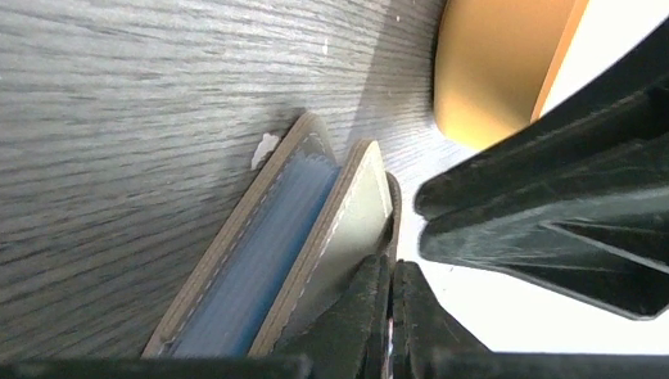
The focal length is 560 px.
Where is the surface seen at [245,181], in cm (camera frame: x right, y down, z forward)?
(-1.8, -0.2, 11.8)

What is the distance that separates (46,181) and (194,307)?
0.04 metres

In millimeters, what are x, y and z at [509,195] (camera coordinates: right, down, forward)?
(49, 2, 149)

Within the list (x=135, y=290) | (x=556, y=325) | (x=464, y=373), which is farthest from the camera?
(x=556, y=325)

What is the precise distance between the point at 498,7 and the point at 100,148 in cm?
14.8

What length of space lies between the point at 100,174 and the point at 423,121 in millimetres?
177

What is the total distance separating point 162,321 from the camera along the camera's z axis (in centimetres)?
10.8

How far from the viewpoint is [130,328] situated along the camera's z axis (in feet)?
0.33

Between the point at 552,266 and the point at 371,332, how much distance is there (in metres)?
0.10

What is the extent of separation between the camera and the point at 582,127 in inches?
5.87

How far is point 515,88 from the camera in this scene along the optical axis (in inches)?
7.42

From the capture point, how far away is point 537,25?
17.8cm

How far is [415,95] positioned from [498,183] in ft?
0.21

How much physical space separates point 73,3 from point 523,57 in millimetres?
151

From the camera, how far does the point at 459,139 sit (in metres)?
0.24

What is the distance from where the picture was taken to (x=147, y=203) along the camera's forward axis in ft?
0.30

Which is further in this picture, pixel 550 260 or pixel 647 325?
pixel 647 325

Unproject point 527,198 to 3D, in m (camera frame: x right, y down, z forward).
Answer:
(0.053, 0.002, 0.146)

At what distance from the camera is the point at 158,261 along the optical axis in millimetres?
101

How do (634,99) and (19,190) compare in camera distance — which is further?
(634,99)

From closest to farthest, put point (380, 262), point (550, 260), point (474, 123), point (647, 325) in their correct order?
point (380, 262), point (550, 260), point (474, 123), point (647, 325)

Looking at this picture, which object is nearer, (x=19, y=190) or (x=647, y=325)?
(x=19, y=190)

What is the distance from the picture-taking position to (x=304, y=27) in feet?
0.38
